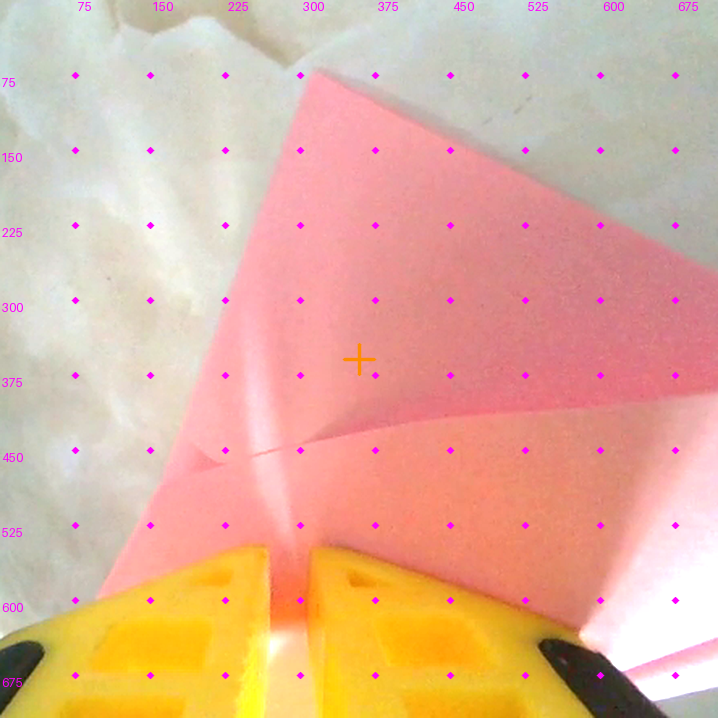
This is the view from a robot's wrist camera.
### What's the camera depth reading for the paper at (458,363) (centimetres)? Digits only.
7.5

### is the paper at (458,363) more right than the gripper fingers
yes

